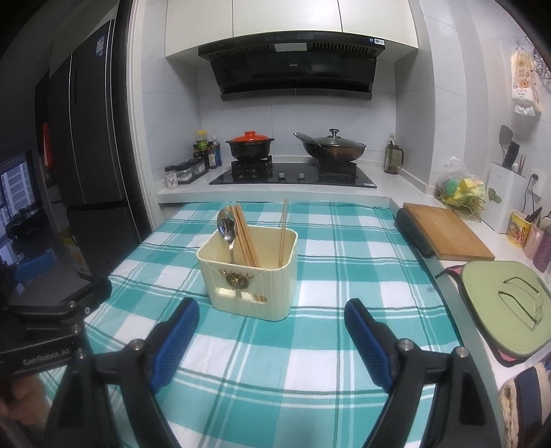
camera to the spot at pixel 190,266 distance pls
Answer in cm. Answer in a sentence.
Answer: The z-distance from the camera to the spot at pixel 190,266 is 51.8 centimeters.
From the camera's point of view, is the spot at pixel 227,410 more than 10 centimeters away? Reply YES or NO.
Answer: YES.
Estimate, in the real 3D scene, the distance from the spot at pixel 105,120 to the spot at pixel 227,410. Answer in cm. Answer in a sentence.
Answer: The direct distance between the spot at pixel 105,120 and the spot at pixel 227,410 works out to 118.2 centimeters.
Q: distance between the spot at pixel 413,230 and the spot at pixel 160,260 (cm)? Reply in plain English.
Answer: Straight-line distance, the spot at pixel 413,230 to the spot at pixel 160,260: 73.0 centimeters.
